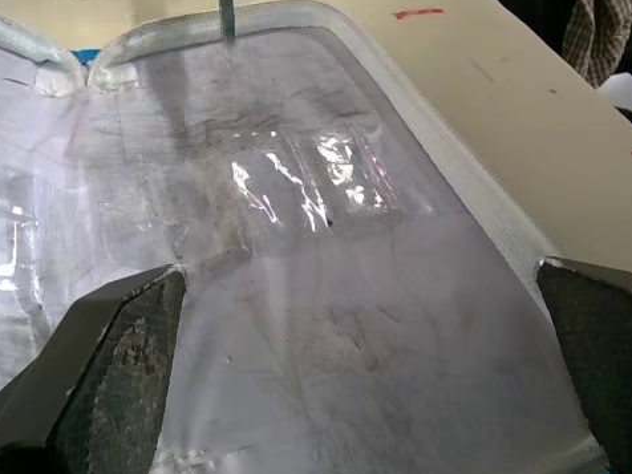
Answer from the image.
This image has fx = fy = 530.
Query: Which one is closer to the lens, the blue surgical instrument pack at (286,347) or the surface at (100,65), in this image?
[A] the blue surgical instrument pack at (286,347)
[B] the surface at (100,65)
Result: A
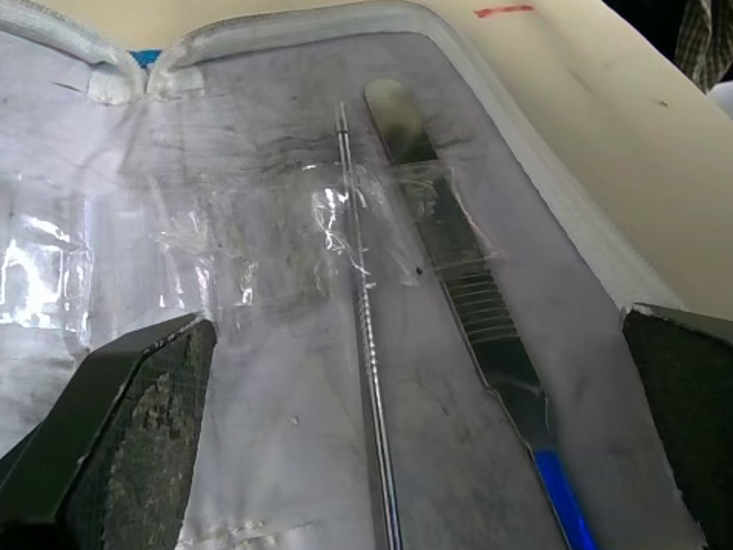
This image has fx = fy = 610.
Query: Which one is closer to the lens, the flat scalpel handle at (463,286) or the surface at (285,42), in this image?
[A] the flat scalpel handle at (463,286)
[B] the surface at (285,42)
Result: A
